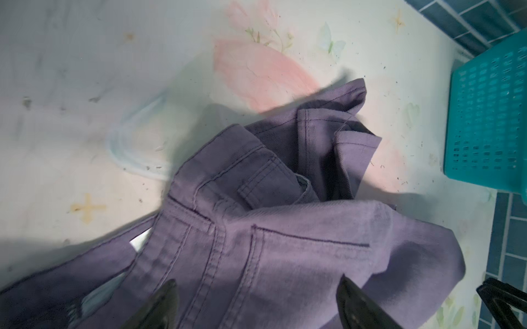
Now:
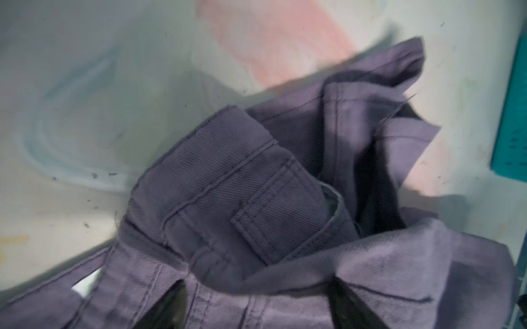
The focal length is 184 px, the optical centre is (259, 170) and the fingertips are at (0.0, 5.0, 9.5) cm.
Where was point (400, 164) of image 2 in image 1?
[353, 162]
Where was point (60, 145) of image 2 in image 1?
[130, 148]
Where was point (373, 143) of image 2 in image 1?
[333, 148]
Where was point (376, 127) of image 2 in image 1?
[332, 137]
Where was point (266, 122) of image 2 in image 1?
[258, 135]
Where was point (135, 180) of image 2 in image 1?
[174, 170]
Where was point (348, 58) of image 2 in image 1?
[315, 92]
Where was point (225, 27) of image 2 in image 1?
[231, 76]
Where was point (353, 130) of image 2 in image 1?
[317, 139]
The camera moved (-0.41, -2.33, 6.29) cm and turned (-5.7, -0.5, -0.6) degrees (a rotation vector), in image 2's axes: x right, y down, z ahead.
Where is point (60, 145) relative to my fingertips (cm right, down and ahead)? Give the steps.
In image 1: (130, 148)
Lens distortion: small
Corrected for the turn = (130, 148) rotated by (5.7, 0.5, 0.6) degrees = (131, 128)
Parallax in x = 131 - 60 = 71 px
Pixels from centre = 131 - 259 = -128 px
Depth = (focal length · move right - pixels from centre · move ahead) / parallax = (184 · (-0.41) - (-128) · 6.29) / 71 = (-75.44 - (-805.12)) / 71 = 729.68 / 71 = 10.3 cm
Right of the camera = (x - centre x) · depth / focal length = (60 - 259) · 10.3 / 184 = -11.1 cm
Down from the camera = (y - centre y) · depth / focal length = (145 - 170) · 10.3 / 184 = -1.4 cm
Offset = (right, down, depth) - fingertips = (-11.1, -1.4, 10.3) - (0.0, 5.0, 9.5) = (-11.1, -6.4, 0.8) cm
Is that point where the fingertips would close? no
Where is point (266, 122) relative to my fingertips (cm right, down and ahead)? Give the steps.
In image 1: (258, 135)
Lens distortion: small
Corrected for the turn = (258, 135) rotated by (5.7, 0.5, 0.6) degrees = (260, 116)
Parallax in x = 260 - 266 = -6 px, too small to triangulate
Depth ≈ 14.2 cm
Right of the camera ≈ 0.5 cm
Down from the camera ≈ -3.5 cm
Offset = (right, down, depth) - fingertips = (0.5, -3.5, 14.2) - (0.0, 5.0, 9.5) = (0.5, -8.5, 4.7) cm
Is that point where the fingertips would close? no
